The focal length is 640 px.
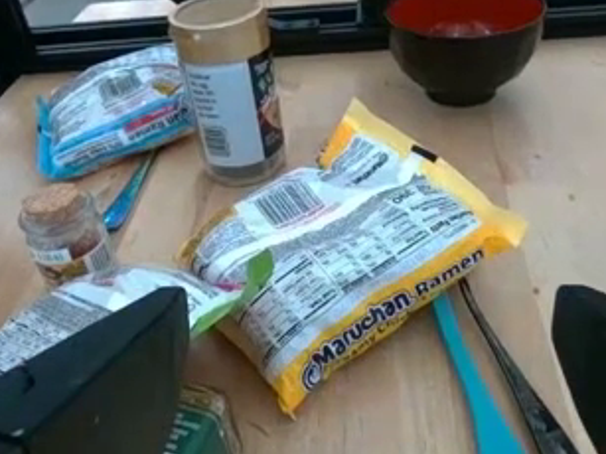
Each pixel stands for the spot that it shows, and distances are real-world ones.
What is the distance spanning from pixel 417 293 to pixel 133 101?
0.264 metres

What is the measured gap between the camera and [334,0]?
2.099 feet

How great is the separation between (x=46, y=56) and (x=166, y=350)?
58.6 cm

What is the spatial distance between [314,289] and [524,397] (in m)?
0.100

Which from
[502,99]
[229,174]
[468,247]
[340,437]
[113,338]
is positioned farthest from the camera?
[502,99]

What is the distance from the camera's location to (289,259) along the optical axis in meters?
0.294

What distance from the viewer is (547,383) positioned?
0.282 m

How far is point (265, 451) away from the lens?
0.272 m

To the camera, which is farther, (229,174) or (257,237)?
(229,174)

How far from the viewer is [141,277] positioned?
26.6 cm

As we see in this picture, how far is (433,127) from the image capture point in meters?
0.458

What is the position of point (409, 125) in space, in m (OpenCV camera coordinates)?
(0.078, -0.075, 0.464)

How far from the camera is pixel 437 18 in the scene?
0.506 metres

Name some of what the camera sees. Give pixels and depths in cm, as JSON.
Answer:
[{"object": "ramen packs", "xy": [354, 265], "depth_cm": 28.8}]

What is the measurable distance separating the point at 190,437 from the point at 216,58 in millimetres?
220

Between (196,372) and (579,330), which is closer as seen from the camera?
(579,330)

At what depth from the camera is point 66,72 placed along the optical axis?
0.609m

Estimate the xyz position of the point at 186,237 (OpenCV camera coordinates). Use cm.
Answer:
(-7.1, 0.6, 39.0)
